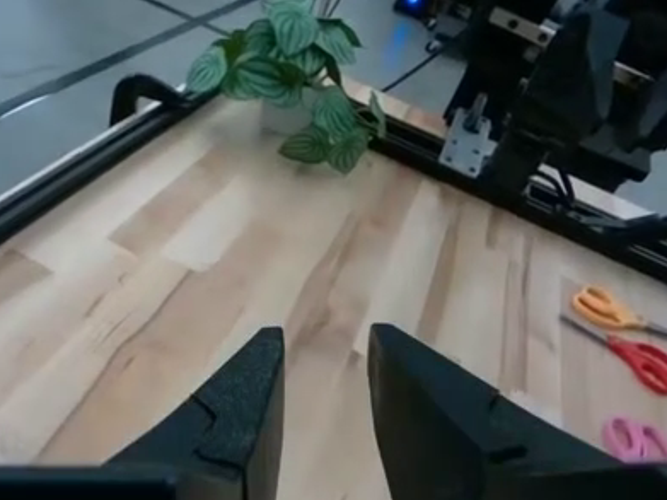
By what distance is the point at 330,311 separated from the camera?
0.46m

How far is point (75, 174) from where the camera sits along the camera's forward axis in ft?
1.50

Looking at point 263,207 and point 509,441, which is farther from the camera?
point 263,207

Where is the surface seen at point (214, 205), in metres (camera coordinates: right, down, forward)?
(-0.113, -0.042, 0.512)

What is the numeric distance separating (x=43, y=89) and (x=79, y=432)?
2118 mm

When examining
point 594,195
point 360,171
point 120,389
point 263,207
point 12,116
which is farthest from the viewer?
point 12,116

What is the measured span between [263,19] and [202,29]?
2.59 metres

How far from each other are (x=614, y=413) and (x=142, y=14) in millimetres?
2972

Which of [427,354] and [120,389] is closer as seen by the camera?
[427,354]

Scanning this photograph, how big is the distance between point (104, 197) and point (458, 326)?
0.33 meters

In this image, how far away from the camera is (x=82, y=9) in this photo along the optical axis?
8.671 ft

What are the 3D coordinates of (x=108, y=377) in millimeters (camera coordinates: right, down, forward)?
(-146, 83, 344)

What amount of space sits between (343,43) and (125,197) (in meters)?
0.29

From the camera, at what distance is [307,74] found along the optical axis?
0.57 metres

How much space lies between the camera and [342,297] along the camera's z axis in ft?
1.57

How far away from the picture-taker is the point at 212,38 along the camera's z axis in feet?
9.37

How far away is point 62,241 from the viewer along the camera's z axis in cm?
41.6

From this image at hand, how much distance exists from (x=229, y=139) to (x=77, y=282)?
0.27m

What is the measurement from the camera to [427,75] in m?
3.22

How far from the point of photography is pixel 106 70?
2.28 m

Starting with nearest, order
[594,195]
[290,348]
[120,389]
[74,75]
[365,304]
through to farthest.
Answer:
1. [120,389]
2. [290,348]
3. [365,304]
4. [594,195]
5. [74,75]

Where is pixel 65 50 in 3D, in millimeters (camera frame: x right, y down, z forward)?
(-1172, -874, 2300)

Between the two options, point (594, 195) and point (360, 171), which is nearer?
point (360, 171)
